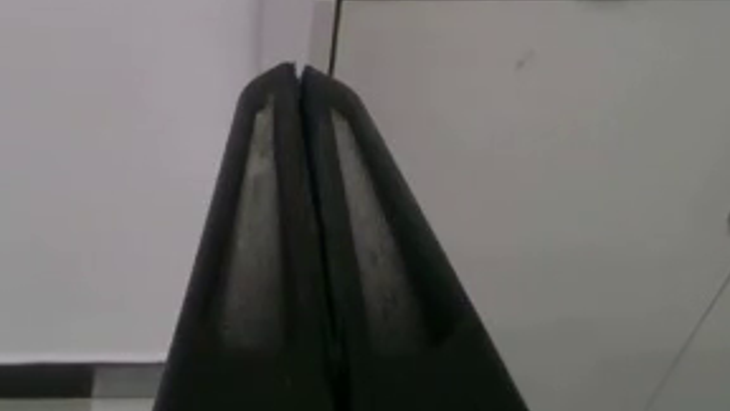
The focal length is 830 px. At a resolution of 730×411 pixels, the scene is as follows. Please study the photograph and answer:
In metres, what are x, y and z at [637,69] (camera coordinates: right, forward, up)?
(0.116, 0.379, 0.060)

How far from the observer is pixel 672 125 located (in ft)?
1.34

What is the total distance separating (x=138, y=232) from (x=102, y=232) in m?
0.03

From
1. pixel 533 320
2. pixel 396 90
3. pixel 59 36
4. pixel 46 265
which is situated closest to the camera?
pixel 396 90

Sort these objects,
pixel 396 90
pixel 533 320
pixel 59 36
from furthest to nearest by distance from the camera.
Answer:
pixel 59 36 → pixel 533 320 → pixel 396 90

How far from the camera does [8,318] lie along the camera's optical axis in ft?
2.77

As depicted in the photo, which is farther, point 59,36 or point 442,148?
point 59,36

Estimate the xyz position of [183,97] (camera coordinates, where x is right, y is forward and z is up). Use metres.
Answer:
(-0.152, 0.675, 0.089)

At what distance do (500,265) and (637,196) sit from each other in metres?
0.08

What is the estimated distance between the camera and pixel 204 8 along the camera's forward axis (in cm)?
61.8

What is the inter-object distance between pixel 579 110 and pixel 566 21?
0.168ft

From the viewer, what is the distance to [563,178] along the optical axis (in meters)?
0.42

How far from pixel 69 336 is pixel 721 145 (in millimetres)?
689

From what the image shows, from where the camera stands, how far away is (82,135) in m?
0.68

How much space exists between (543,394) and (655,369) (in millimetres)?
70

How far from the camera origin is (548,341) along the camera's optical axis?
0.52m

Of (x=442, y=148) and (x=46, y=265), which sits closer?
(x=442, y=148)

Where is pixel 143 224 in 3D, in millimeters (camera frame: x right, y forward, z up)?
(-212, 774, -19)

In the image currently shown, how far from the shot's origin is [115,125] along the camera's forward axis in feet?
2.24

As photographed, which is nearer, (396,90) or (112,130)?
(396,90)

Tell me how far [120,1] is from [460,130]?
0.34 meters

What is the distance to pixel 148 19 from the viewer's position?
0.62 metres

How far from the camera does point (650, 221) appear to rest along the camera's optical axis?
456mm
